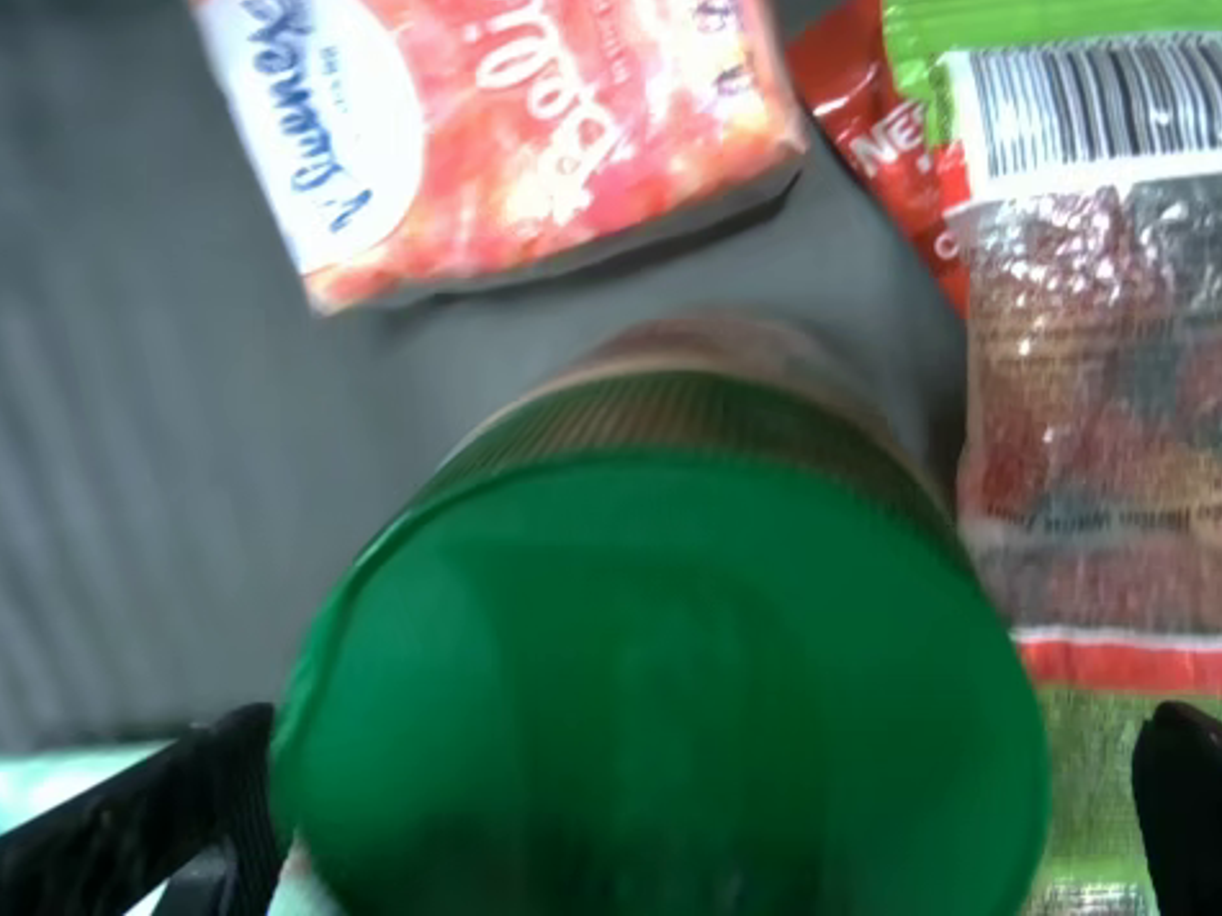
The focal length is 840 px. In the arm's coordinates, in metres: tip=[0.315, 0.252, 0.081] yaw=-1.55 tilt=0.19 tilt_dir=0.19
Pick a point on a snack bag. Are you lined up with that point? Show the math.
Snack bag: pixel (479, 127)
Going straight down, the gripper lands at: (732, 539)
Error right in the image ~ -0.040 m
Error up in the image ~ 0.072 m
Image right, in the arm's axes = (cos(yaw), sin(yaw)) = (cos(-1.55), sin(-1.55)) = (0.021, -1.000)
Image up, in the arm's axes = (-sin(yaw), cos(yaw)) = (1.000, 0.021)
Move = error right * image right + error up * image up = -0.040 * (0.021, -1.000) + 0.072 * (1.000, 0.021) = (0.071, 0.042) m
New position = tip + move = (0.315, 0.252) + (0.071, 0.042) = (0.386, 0.294) m
Length of the move = sqrt(0.071**2 + 0.042**2) = 0.082 m
Lined up (within 0.02 m)? 0.082 >= 0.02, so no
